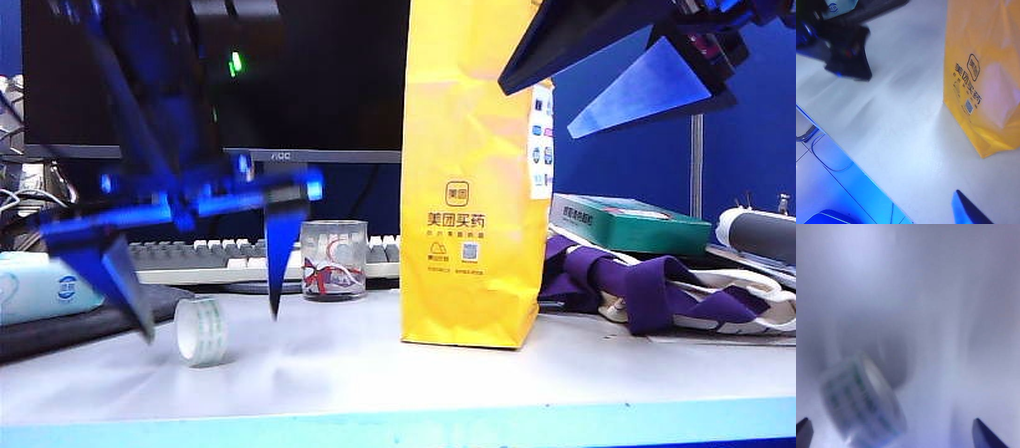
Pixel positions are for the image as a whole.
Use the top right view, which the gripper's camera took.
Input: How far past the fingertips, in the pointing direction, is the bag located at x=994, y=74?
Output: Around 8.5 centimeters to go.
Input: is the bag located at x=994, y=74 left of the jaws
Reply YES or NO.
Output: NO
